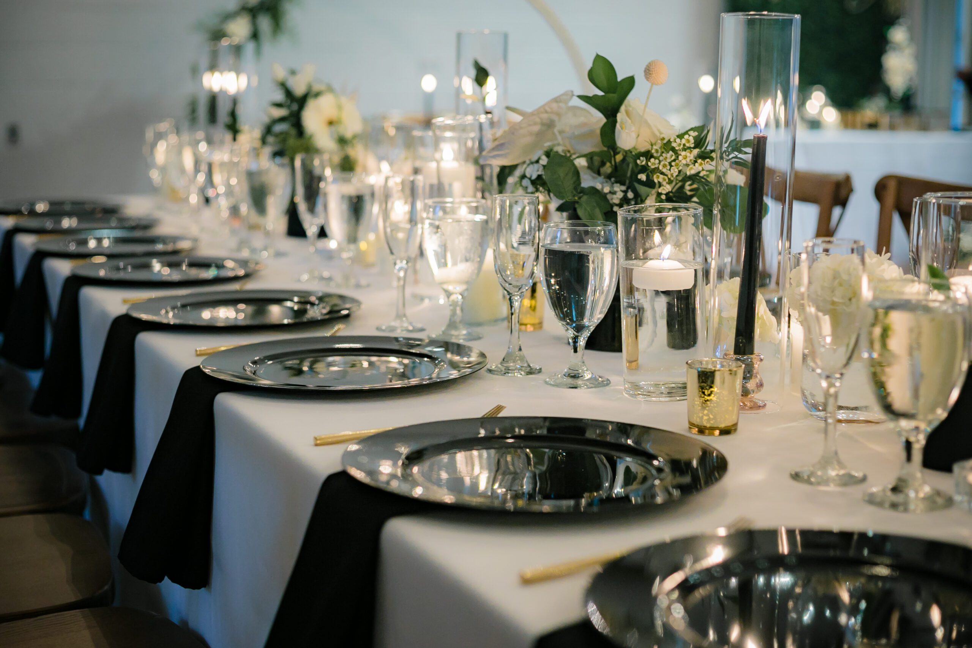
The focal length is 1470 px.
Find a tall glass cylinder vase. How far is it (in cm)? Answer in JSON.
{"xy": [742, 202], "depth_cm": 155.6}
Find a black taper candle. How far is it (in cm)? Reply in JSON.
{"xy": [750, 252], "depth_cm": 153.4}
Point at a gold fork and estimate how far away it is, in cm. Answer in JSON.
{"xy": [601, 558], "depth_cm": 111.1}
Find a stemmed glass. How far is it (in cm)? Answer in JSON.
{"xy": [831, 339], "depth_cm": 126.3}
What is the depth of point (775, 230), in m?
1.580
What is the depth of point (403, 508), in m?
1.210
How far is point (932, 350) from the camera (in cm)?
115.8
